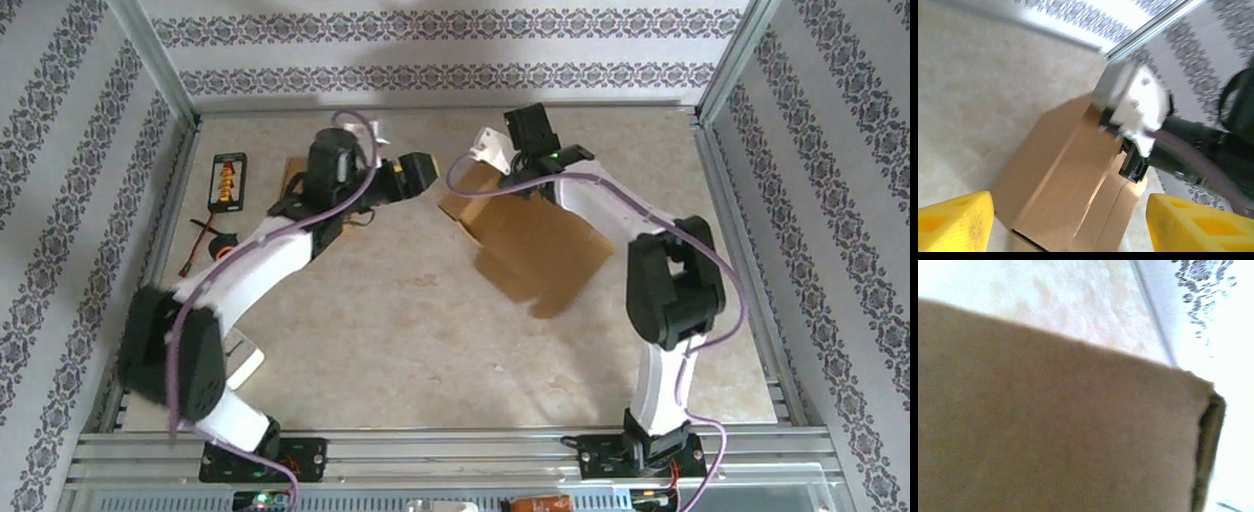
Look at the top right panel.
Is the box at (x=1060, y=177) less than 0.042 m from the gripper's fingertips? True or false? False
